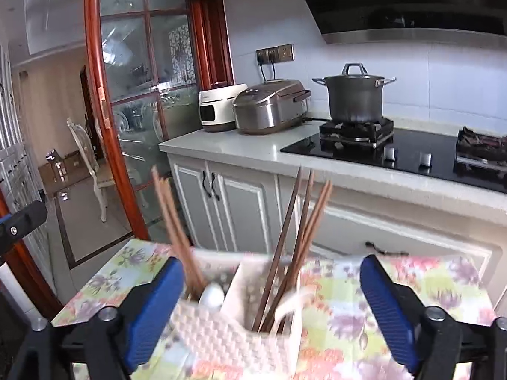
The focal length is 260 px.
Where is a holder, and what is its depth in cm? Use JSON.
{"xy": [237, 331], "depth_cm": 24.6}
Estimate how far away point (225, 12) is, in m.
1.382
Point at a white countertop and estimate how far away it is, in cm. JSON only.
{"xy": [227, 143], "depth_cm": 105.7}
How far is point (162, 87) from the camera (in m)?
1.380
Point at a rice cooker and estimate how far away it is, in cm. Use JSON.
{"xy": [273, 107], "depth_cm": 105.1}
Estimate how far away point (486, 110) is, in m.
0.739
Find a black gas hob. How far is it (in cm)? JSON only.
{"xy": [420, 158], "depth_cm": 59.9}
